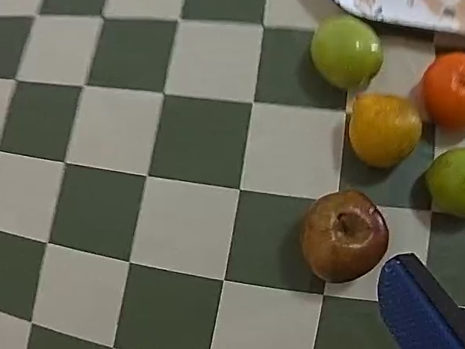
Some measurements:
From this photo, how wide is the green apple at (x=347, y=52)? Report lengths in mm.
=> 60 mm
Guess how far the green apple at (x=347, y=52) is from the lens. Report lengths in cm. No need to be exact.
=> 36 cm
